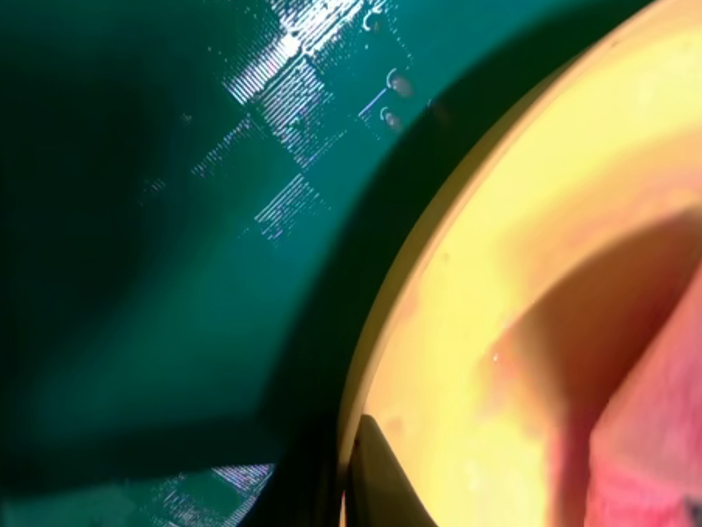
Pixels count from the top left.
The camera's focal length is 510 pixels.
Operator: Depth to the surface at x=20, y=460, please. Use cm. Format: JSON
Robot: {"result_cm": 8.0}
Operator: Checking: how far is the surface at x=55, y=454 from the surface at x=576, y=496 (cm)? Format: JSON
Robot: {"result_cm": 10.8}
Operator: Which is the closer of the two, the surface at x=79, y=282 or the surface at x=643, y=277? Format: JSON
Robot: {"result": "surface at x=79, y=282"}
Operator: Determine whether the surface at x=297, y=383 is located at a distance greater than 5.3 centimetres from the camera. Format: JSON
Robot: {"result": true}
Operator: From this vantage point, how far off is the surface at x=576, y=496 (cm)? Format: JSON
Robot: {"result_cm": 11.6}
